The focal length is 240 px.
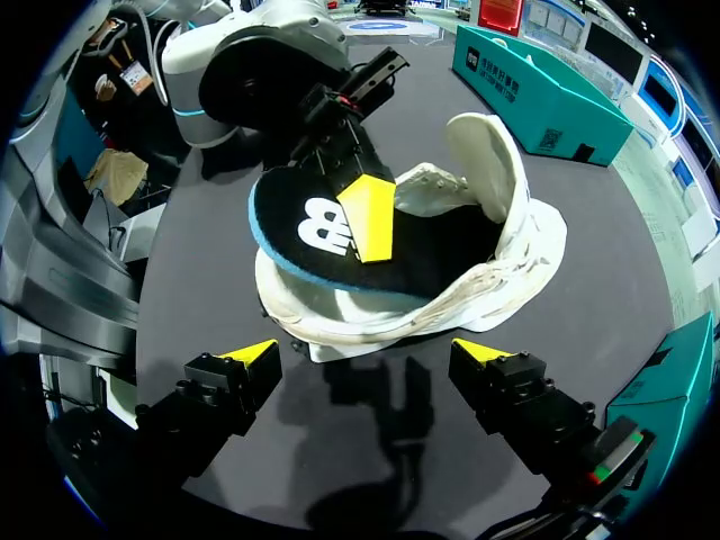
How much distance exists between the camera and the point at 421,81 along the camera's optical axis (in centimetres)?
40.6

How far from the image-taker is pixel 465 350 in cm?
9.0

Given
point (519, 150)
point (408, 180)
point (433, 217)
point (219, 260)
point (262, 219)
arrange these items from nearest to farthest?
point (262, 219) < point (408, 180) < point (433, 217) < point (219, 260) < point (519, 150)

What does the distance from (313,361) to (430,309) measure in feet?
0.425

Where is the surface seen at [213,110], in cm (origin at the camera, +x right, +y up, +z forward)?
(-9.5, 9.2, 10.5)

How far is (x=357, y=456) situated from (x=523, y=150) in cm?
46.8

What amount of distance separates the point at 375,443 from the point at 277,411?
0.305ft

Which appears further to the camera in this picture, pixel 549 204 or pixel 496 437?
pixel 549 204

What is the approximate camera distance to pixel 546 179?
0.902ft

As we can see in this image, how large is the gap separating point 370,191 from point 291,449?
224 mm

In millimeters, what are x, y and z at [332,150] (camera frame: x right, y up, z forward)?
(-18, 60, 122)

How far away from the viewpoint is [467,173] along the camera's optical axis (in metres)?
0.135

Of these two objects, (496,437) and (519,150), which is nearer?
(496,437)

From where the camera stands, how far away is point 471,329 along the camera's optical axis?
0.195 metres

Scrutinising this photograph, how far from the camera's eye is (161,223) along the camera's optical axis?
281 mm

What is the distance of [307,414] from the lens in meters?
0.175

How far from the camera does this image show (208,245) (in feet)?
0.834
